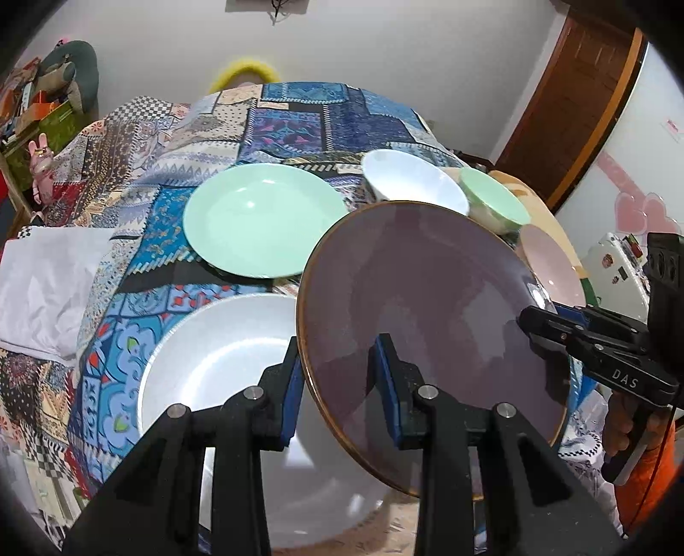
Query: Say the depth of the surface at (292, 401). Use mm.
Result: 82 millimeters, roughly.
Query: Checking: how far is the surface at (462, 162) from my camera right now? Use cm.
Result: Maybe 60.0 centimeters.
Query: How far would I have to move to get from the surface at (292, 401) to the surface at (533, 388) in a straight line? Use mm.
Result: Somewhere around 157 millimeters.
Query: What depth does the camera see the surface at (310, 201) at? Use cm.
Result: Looks like 31.8 centimeters.
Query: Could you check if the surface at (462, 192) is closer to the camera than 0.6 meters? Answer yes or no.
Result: Yes.
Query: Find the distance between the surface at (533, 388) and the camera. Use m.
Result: I'd estimate 0.130 meters.
